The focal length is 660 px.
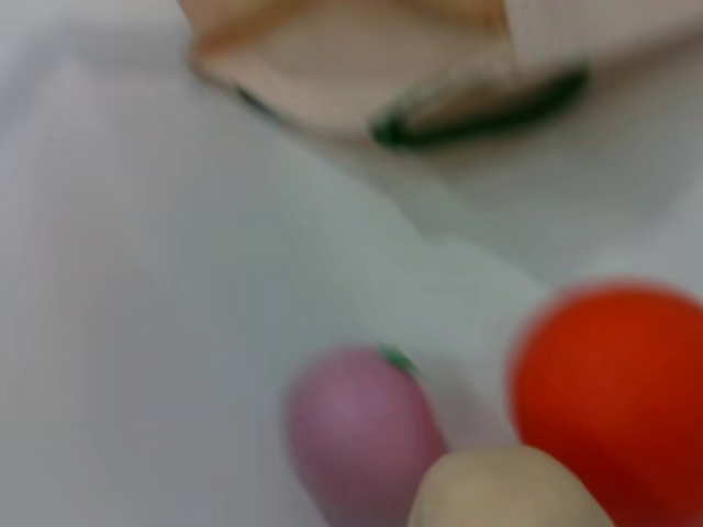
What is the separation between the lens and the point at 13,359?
0.317 metres

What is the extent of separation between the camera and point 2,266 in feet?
1.137

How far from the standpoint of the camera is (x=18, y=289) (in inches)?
13.30

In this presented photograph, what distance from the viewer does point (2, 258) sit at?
1.144 ft

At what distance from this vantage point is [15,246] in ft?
1.156

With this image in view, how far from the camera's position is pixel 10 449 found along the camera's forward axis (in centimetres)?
29.3

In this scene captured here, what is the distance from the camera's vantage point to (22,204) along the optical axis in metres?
0.367
